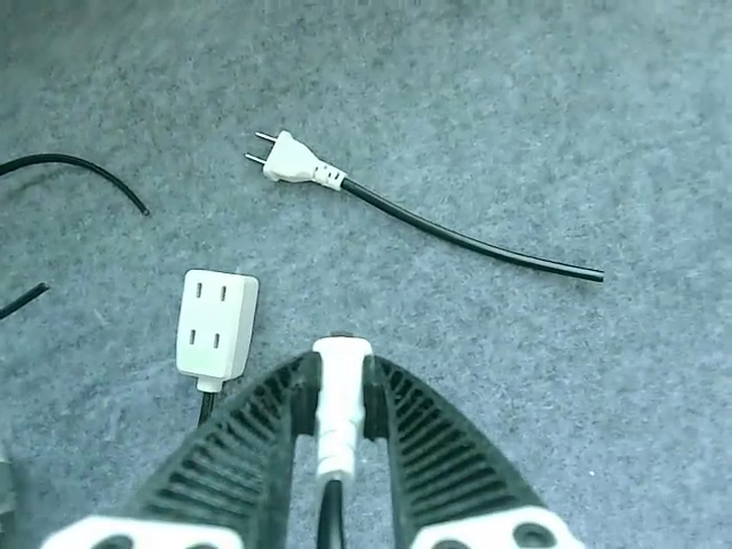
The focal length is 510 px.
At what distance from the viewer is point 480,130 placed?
258 millimetres

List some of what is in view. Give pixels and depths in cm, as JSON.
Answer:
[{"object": "white plug", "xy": [340, 383], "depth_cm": 12.3}, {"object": "loose two-prong plug", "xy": [292, 159], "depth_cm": 25.6}, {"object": "grey counter", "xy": [572, 138], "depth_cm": 25.2}]

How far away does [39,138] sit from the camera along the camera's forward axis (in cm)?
28.6

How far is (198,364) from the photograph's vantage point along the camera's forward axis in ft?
0.789

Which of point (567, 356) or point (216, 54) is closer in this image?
point (567, 356)

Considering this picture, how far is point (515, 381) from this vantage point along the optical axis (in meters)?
0.243

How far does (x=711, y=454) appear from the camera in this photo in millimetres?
227

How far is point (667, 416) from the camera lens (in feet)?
0.760

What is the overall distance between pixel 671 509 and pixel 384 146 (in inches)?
8.37

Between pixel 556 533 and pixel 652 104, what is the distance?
235mm

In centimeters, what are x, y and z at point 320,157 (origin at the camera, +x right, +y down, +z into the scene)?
(-2.9, -6.1, 26.6)

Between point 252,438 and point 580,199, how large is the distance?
0.204m

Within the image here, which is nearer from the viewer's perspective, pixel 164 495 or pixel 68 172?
pixel 164 495

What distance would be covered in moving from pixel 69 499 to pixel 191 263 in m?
0.130

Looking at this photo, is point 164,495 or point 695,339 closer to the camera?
point 164,495

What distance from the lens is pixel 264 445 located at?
0.314 feet

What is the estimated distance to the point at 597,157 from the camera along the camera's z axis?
0.249m

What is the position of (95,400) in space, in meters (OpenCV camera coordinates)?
(-0.141, 0.063, 0.259)
